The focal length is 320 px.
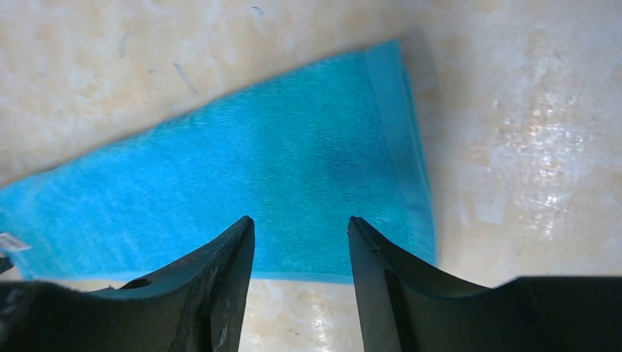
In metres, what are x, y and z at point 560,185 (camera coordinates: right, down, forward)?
(0.107, 0.004, 0.134)

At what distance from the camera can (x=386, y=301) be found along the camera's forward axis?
0.081 metres

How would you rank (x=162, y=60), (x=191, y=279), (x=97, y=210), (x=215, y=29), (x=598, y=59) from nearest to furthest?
(x=191, y=279) < (x=598, y=59) < (x=215, y=29) < (x=162, y=60) < (x=97, y=210)

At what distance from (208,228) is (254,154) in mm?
77

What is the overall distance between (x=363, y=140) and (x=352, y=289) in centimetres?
9.7

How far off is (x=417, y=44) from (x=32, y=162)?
36.8cm

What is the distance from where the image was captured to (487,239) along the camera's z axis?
6.07 inches

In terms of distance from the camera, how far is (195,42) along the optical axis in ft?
0.610

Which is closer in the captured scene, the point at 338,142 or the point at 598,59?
the point at 598,59

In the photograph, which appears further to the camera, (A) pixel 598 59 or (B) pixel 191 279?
(A) pixel 598 59

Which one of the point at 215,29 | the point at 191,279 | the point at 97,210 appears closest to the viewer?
the point at 191,279

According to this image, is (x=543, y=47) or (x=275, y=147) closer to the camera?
(x=543, y=47)

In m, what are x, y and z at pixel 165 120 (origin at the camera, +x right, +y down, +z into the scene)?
(-0.099, -0.038, 0.217)

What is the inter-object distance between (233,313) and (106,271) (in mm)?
284

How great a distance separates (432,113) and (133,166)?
8.50 inches

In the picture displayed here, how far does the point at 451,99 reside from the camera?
0.461 feet

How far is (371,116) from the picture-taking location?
0.157m

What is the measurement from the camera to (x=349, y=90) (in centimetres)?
15.8

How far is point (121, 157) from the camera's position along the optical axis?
0.244 metres

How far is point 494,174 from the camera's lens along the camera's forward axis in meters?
0.143

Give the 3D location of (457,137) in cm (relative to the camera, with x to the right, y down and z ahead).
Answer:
(6.7, -1.7, 14.5)

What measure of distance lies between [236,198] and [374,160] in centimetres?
9.8

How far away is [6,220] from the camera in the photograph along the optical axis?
1.151 feet
